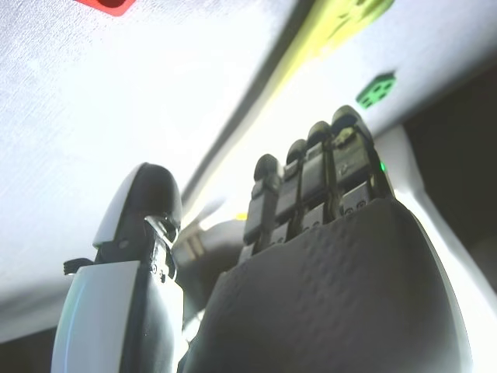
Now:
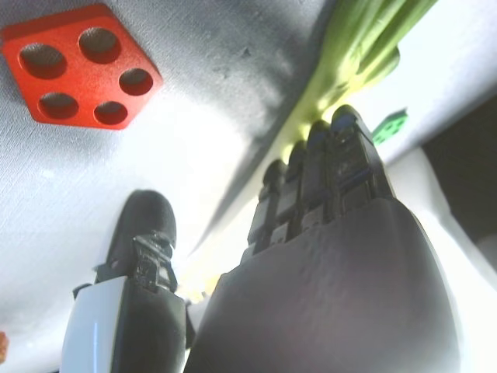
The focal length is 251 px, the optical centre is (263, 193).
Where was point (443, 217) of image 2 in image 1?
[417, 192]
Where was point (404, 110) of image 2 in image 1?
[392, 72]
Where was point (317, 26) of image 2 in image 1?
out of view
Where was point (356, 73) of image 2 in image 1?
[356, 3]
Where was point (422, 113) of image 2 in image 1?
[408, 82]
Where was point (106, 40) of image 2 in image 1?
out of view
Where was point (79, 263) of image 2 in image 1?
[56, 196]
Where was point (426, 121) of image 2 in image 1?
[411, 93]
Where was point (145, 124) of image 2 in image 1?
[141, 22]
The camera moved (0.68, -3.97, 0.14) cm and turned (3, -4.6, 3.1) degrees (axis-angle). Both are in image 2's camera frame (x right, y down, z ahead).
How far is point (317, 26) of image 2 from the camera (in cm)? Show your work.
Match in image 1: out of view, so can't triangulate
Depth by eye ≈ 13.3 cm
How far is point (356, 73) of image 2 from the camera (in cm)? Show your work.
Match in image 1: (356, 3)
Lens distortion: small
With the camera's turn undone = (356, 3) rotated by (-3, 4.6, -3.1) degrees = (365, 12)
Disparity in y = 12 - 73 = -61 px
Pixels from centre = 12 - 193 = -181 px
Depth = (focal length · move down - pixels from centre · move ahead) / disparity = (251 · (-3.97) - (-181) · 0.14) / (-61) = (-996.47 - (-25.34)) / (-61) = -971.13 / (-61) = 15.9 cm
